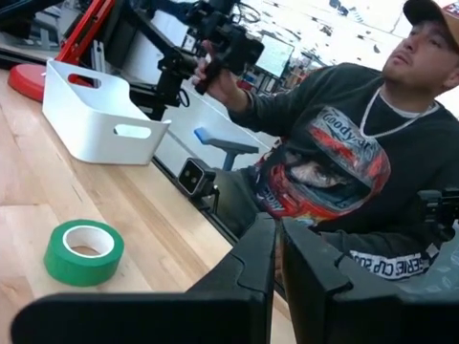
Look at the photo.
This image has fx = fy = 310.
Query: sideways move needed to align with the green tape?
Result: left: 149 millimeters
Query: Distance the end effector must still advance to draw level with the green tape?
Result: 114 millimeters
Query: Relative to the claw's center line in the wrist camera, how far up or down is the green tape?
Result: down: 105 millimeters
